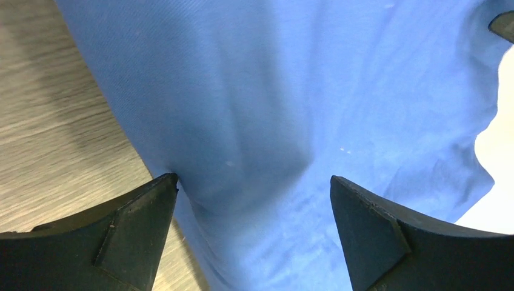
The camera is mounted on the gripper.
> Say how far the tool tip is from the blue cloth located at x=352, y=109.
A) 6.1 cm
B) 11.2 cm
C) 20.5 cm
B
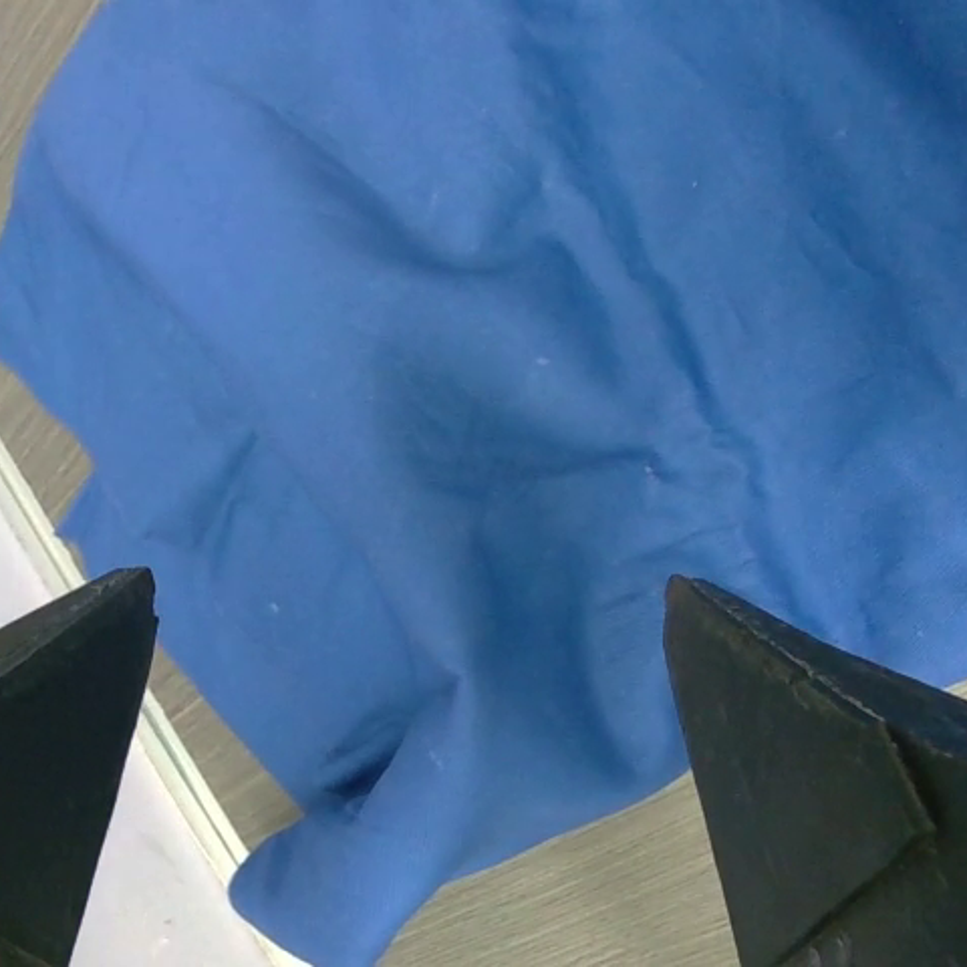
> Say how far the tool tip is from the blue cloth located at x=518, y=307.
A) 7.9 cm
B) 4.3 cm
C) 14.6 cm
C
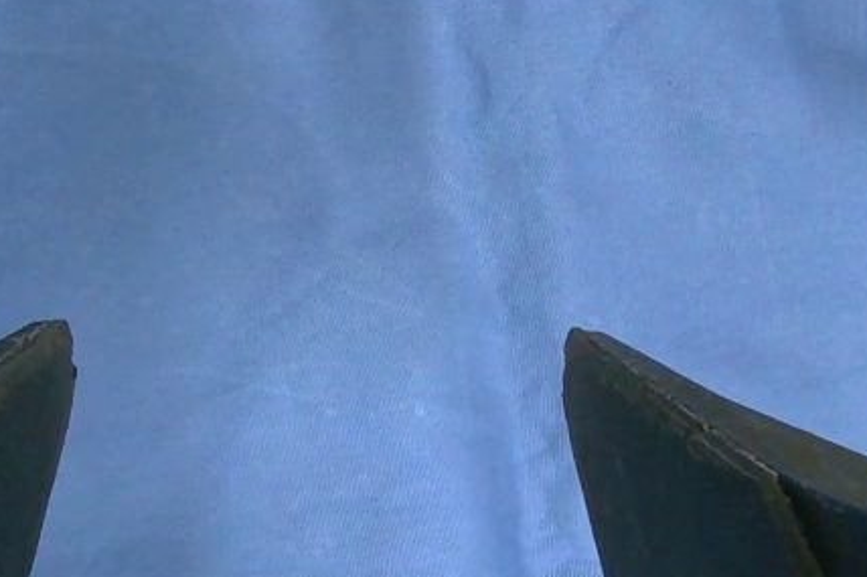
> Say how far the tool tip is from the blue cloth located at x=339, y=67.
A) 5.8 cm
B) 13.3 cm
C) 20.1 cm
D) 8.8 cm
D
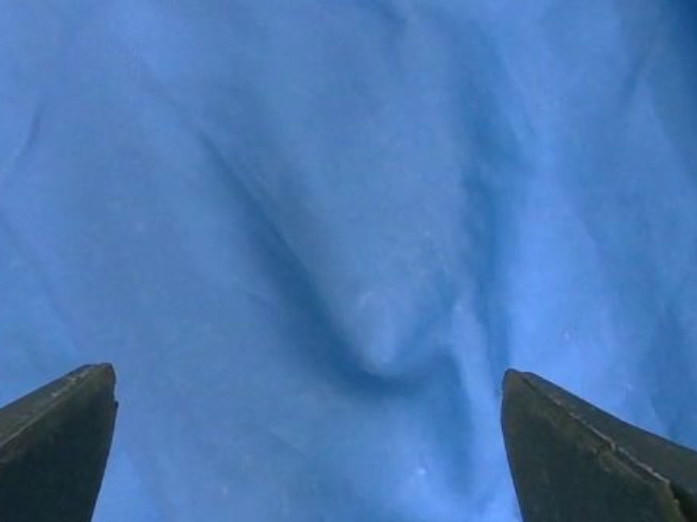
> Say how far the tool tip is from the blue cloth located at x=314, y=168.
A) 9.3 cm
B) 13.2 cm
B
